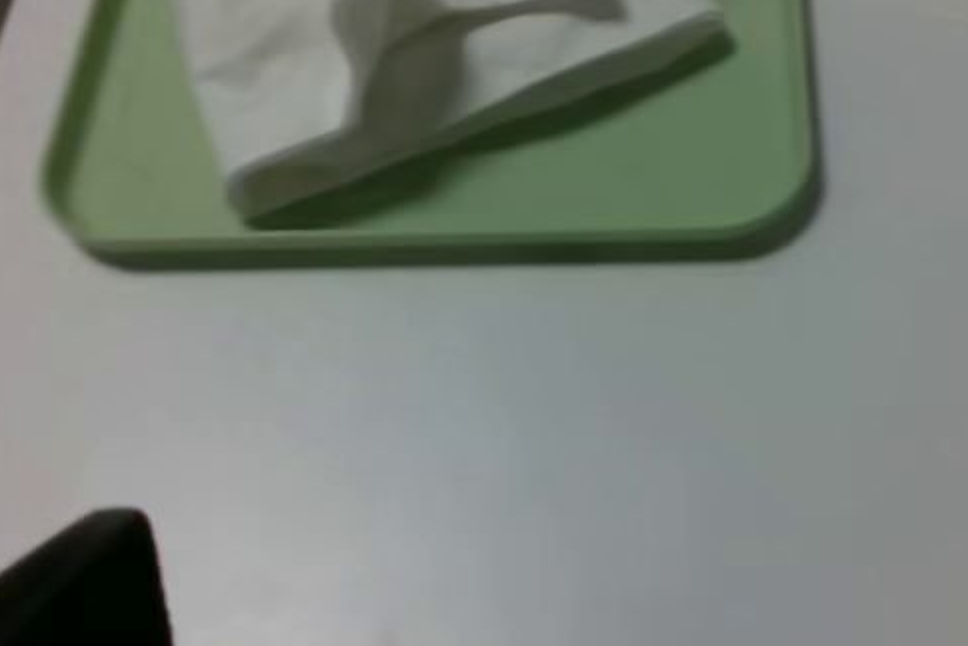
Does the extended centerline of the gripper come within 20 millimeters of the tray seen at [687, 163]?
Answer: No.
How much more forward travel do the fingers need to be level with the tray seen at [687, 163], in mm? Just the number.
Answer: 270
